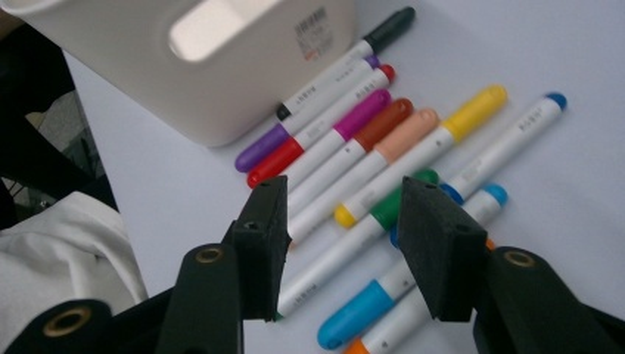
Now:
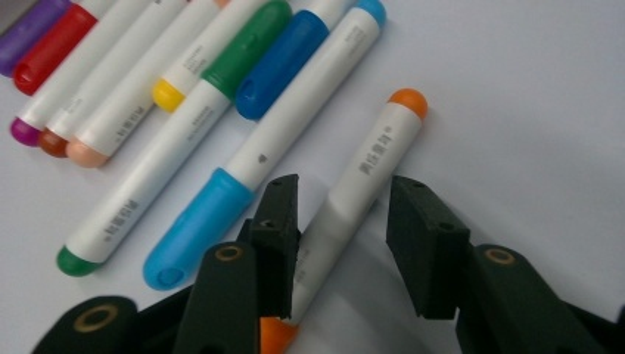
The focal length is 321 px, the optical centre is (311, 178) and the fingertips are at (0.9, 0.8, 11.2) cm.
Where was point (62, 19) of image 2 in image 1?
[283, 146]
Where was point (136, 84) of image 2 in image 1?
[325, 204]
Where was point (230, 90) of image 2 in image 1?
[388, 226]
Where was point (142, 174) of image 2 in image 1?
[322, 268]
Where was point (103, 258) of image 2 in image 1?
[287, 314]
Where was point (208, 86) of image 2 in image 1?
[373, 219]
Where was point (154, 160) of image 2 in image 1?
[331, 261]
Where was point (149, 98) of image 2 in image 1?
[331, 213]
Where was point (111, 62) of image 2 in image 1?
[310, 184]
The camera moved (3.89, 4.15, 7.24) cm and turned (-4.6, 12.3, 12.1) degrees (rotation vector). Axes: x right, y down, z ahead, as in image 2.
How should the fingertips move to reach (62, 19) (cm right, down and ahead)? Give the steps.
In image 1: (283, 146)
Lens distortion: small
Without the rotation = (283, 146) rotated by (4.6, -12.3, -12.1) degrees = (201, 132)
Disparity in x = 201 - 62 = 139 px
Pixels from centre = 201 - 311 = -110 px
Depth = (focal length × move right - pixels from centre × move ahead) / disparity = (321 × 3.89 - (-110) × 7.24) / 139 = (1248.69 - (-796.4)) / 139 = 2045.09 / 139 = 14.7 cm
Right of the camera = (x - centre x) × depth / focal length = (62 - 311) × 14.7 / 321 = -11.4 cm
Down from the camera = (y - centre y) × depth / focal length = (19 - 178) × 14.7 / 321 = -7.3 cm
Offset = (right, down, depth) - fingertips = (-11.4, -7.3, 14.7) - (0.9, 0.8, 11.2) = (-12.3, -8.1, 3.5) cm
Between the fingers? no
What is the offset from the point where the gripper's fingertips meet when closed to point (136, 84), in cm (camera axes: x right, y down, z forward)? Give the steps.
In image 1: (325, 204)
Lens distortion: small
Without the rotation = (325, 204) rotated by (4.6, -12.3, -12.1) degrees = (259, 182)
Disparity in x = 259 - 136 = 123 px
Pixels from centre = 259 - 311 = -52 px
Depth = (focal length × move right - pixels from centre × move ahead) / disparity = (321 × 3.89 - (-52) × 7.24) / 123 = (1248.69 - (-376.48)) / 123 = 1625.17 / 123 = 13.2 cm
Right of the camera = (x - centre x) × depth / focal length = (136 - 311) × 13.2 / 321 = -7.2 cm
Down from the camera = (y - centre y) × depth / focal length = (84 - 178) × 13.2 / 321 = -3.9 cm
Offset = (right, down, depth) - fingertips = (-7.2, -3.9, 13.2) - (0.9, 0.8, 11.2) = (-8.1, -4.7, 2.0) cm
Between the fingers? no
